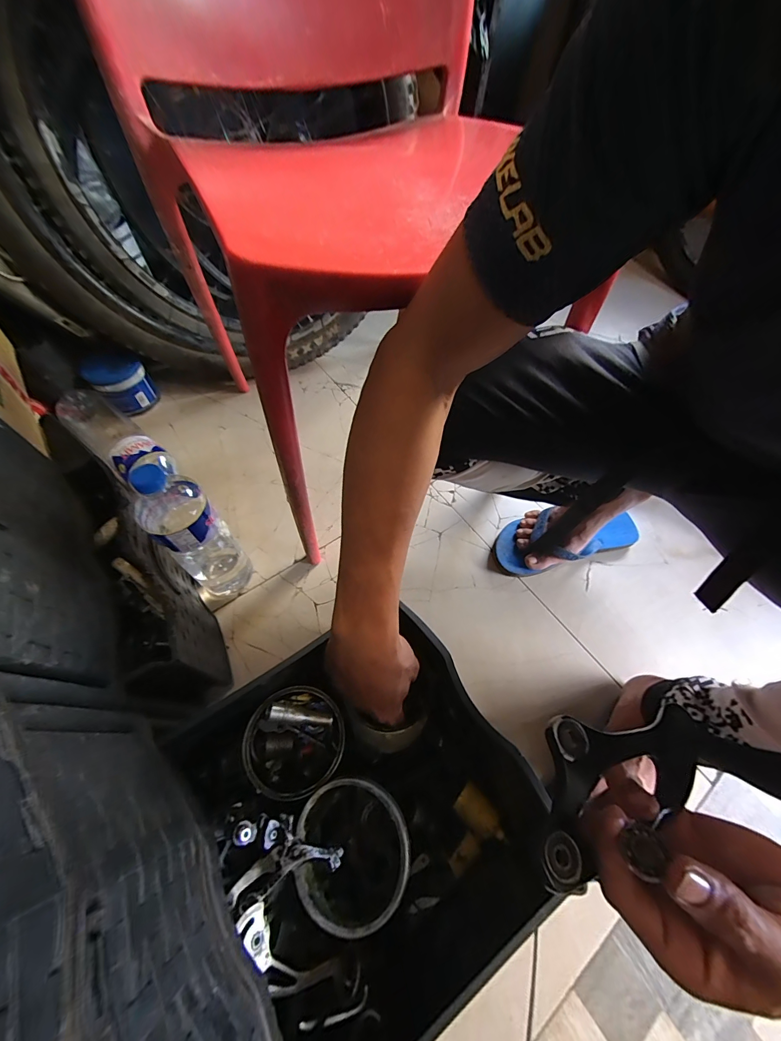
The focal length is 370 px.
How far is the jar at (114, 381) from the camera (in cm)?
76.2
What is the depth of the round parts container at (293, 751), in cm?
39.8
